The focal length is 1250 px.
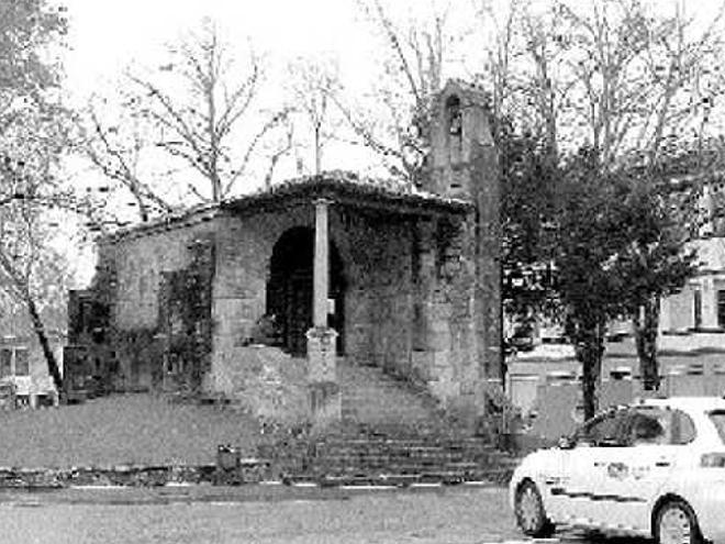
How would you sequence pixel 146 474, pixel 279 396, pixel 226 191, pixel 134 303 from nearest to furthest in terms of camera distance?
pixel 146 474 < pixel 279 396 < pixel 134 303 < pixel 226 191

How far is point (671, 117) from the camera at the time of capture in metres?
32.7

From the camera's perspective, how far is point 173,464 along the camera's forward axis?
20777 mm

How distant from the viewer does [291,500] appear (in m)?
18.8

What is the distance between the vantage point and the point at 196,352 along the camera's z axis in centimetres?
2712

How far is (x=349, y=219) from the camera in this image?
2842 centimetres

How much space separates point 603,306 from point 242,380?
8.91m

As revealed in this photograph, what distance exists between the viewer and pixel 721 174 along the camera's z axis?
32143 mm

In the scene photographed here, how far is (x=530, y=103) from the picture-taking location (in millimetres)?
33082

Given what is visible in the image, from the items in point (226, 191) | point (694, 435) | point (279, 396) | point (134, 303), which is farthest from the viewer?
point (226, 191)

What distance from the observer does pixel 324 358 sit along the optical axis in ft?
76.8

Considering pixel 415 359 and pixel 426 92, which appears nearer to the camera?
pixel 415 359

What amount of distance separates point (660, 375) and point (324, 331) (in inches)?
1049

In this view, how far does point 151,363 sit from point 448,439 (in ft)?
26.7

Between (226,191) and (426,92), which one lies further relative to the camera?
(226,191)

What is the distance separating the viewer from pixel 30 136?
105 ft

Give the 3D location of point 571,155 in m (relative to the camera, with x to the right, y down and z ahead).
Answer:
(5.18, -2.88, 30.91)

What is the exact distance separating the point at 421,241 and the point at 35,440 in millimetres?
9451

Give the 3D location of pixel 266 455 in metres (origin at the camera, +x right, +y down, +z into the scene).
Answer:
(-1.68, 3.22, 22.05)

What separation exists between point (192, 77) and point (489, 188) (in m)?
20.7

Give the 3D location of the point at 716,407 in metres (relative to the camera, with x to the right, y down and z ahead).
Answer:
(3.43, 1.31, 12.08)

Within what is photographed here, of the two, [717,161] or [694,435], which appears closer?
[694,435]

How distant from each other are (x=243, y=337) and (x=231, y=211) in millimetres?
2700
